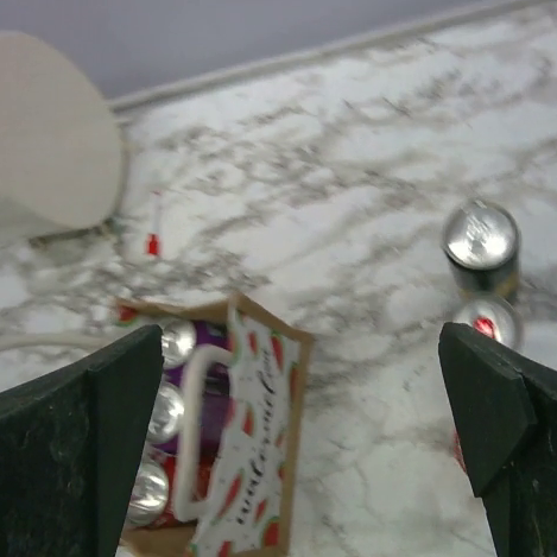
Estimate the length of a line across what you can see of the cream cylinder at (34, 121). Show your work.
Actual size ~ 24.2 cm
Endpoints: (34, 37), (34, 235)
Size in pixels = 235 - 37 = 198 px
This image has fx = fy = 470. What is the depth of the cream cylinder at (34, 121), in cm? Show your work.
Distance from the camera = focal length * actual size / size in pixels = 470 * 24.2 / 198 = 57.4 cm
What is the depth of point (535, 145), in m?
0.511
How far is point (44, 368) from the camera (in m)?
0.630
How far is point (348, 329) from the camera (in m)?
0.508
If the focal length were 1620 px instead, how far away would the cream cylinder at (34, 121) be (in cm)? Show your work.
Distance from the camera = focal length * actual size / size in pixels = 1620 * 24.2 / 198 = 198.0 cm
